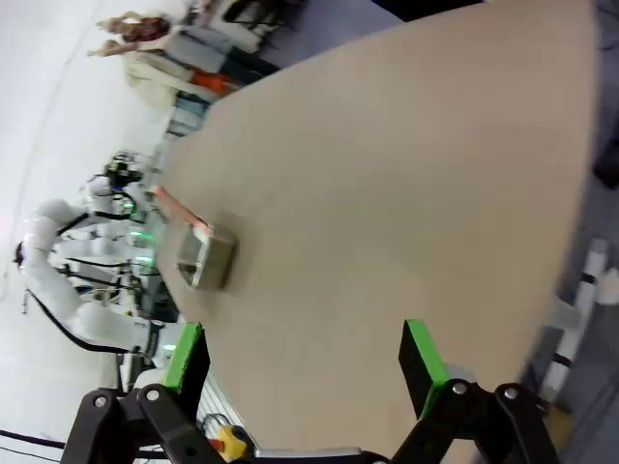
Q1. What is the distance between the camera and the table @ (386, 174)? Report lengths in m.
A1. About 0.364 m

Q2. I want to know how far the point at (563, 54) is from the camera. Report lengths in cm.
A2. About 21.4 cm

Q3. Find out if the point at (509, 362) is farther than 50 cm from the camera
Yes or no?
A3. No

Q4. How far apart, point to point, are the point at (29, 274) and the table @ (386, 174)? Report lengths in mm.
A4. About 1037 mm

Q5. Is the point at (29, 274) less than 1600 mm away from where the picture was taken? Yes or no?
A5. Yes

